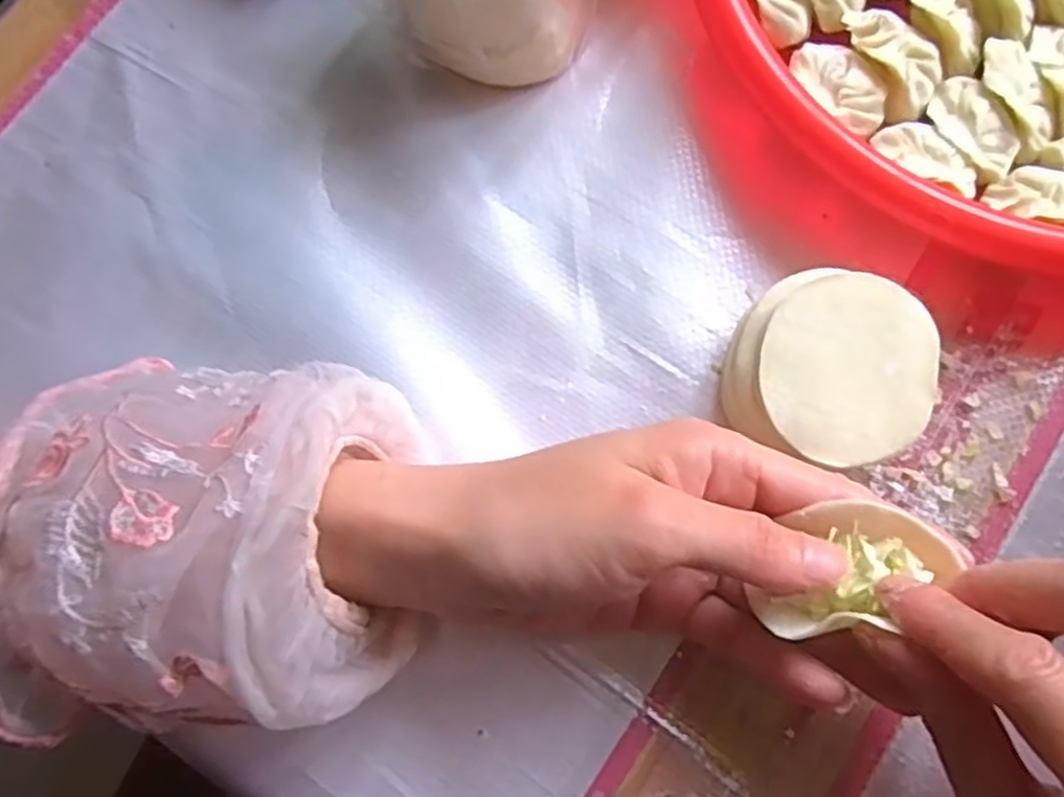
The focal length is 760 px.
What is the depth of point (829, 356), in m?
0.242
